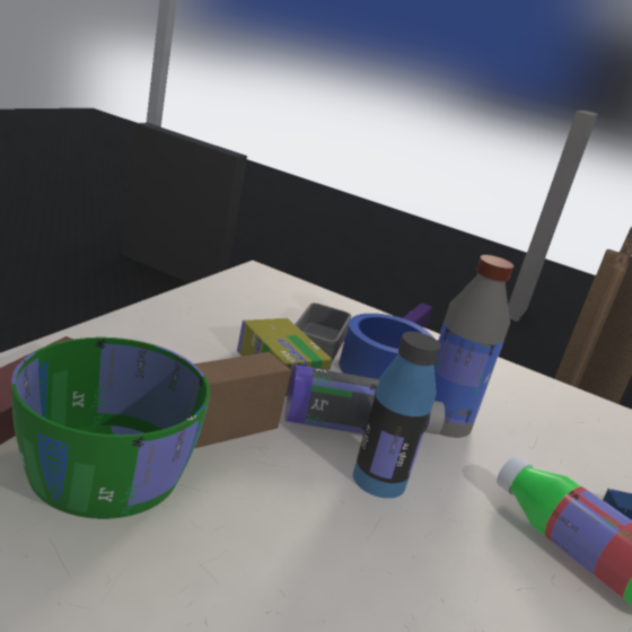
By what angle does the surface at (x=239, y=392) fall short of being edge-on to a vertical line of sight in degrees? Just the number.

0

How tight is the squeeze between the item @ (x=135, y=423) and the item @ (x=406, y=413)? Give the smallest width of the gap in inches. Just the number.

5.1

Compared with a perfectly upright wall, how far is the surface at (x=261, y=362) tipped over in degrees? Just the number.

90

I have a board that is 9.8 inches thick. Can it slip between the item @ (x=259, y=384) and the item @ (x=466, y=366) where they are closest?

no

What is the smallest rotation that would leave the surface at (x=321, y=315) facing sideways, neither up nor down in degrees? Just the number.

0

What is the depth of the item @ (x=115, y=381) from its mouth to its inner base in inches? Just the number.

2.8

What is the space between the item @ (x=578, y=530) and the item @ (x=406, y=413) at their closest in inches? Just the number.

2.9

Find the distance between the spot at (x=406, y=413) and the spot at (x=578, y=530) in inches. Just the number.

6.0

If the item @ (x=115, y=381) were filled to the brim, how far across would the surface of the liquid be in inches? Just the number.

5.0

